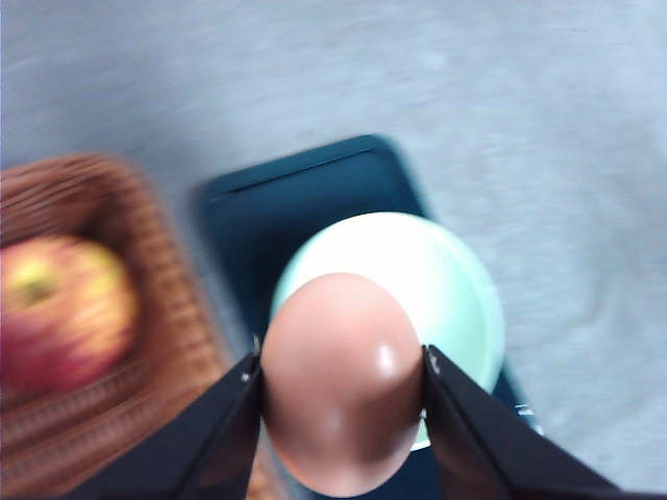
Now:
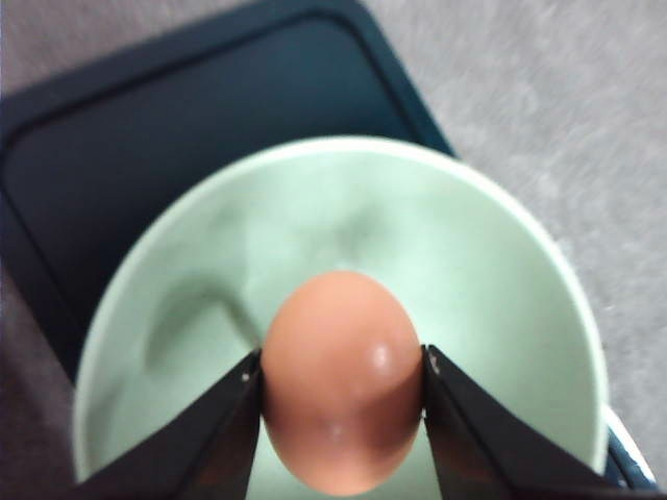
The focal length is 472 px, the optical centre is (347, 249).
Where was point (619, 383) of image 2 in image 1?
[523, 369]
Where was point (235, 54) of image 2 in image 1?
[332, 165]
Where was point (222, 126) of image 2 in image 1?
[323, 200]
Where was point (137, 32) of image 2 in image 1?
[285, 148]
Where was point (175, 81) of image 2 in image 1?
[302, 175]
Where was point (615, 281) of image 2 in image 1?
[524, 312]
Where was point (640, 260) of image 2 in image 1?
[540, 303]
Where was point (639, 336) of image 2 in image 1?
[536, 345]
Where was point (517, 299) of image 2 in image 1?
[465, 297]
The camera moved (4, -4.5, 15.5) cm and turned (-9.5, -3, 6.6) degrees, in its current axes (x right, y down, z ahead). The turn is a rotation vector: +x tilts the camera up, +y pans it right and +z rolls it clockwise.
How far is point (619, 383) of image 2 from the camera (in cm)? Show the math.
Same point in image 1: (523, 369)
Lens distortion: small
Without the rotation = (523, 369) rotated by (9.5, 3, -6.6) degrees = (555, 268)
Shift in y = 268 − 383 = -115 px
Pixels from centre = 268 − 249 = 19 px
Depth = (focal length × move down − pixels from centre × move ahead) ÷ shift = (472 × (-4.5) − 19 × 15.5) ÷ (-115) = (-2124 − 294.5) ÷ (-115) = -2418.5 ÷ (-115) = 21.0 cm
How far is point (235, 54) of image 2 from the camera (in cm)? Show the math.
Same point in image 1: (332, 165)
Lens distortion: small
Without the rotation = (332, 165) rotated by (9.5, 3, -6.6) degrees = (342, 82)
Shift in x = 342 − 235 = 107 px
Pixels from centre = 342 − 347 = -5 px
Depth = (focal length × move right − pixels from centre × move ahead) ÷ shift = (472 × 4 − (-5) × 15.5) ÷ 107 = (1888 − (-77.5)) ÷ 107 = 1965.5 ÷ 107 = 18.4 cm
